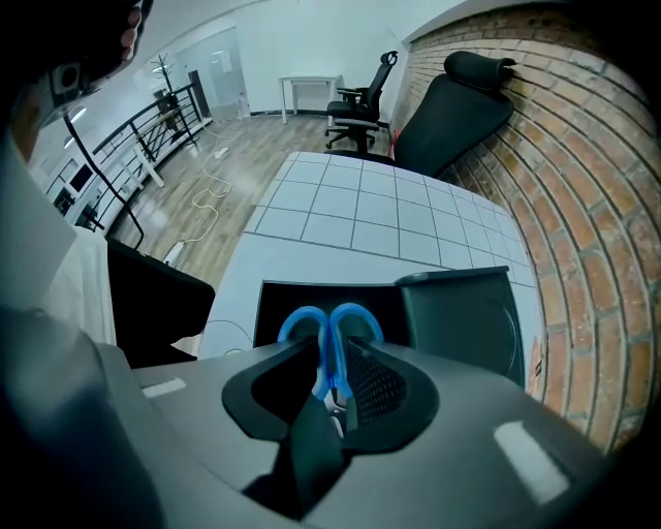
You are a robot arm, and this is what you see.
<question>need distance the point near (271, 302) to the point at (331, 124)
(in m) Leave out the unit.</question>
<answer>2.72</answer>
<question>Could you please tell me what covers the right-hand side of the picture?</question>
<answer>It is a brick wall.</answer>
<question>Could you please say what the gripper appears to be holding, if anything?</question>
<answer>Scissors with blue handles.</answer>
<question>How far is the point at (241, 227) from where the picture was taken, in m? Leave out the unit.</question>
<answer>1.09</answer>
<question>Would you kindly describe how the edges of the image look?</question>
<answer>Dark, with strong fisheye distortion.</answer>
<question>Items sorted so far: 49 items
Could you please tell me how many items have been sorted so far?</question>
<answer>So far, 49 items have been sorted.</answer>
<question>depth of the point at (356, 123)
(in m) Leave out the unit.</question>
<answer>0.68</answer>
